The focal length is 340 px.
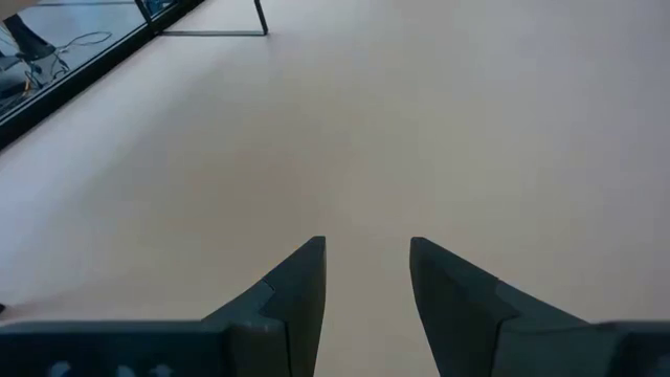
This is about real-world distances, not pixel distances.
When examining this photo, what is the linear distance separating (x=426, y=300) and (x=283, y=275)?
39mm

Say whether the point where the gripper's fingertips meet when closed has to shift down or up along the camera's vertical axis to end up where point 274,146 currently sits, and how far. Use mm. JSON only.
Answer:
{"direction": "up", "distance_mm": 64}

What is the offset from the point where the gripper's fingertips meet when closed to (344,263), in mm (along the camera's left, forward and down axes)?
(5, 126, 30)

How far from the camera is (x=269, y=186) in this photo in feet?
0.96

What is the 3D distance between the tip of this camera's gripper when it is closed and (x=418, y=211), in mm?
152

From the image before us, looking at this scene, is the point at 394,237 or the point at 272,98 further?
the point at 272,98

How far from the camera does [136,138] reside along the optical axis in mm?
368

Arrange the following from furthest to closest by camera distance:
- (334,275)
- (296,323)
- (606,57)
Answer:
(606,57), (334,275), (296,323)

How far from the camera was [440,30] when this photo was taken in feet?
1.38

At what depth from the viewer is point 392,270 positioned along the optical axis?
0.743ft

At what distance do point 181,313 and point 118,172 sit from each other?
0.18 m

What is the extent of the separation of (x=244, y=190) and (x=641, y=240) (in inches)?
11.38

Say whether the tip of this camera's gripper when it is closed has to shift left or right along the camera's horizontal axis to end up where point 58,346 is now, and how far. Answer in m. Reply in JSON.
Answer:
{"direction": "left", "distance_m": 0.039}

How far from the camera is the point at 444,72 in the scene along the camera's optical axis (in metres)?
0.36

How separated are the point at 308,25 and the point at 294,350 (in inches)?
20.08

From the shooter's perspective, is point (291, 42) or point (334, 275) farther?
point (291, 42)

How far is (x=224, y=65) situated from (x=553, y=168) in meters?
0.40

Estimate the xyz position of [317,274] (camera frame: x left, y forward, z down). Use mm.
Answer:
(5, 84, 20)

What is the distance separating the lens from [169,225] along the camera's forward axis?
0.930 feet

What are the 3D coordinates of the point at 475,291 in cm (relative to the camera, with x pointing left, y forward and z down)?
(-2.8, 6.9, 2.0)

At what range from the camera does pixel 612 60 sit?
33.3 centimetres

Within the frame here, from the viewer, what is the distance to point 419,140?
0.986 ft

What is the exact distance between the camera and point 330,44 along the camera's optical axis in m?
0.44

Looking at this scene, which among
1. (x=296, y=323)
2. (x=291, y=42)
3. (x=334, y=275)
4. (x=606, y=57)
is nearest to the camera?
(x=296, y=323)

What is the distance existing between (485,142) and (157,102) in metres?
0.37

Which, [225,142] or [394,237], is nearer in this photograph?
[394,237]

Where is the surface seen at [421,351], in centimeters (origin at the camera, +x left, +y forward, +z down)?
(-4.8, 19.3, 9.1)
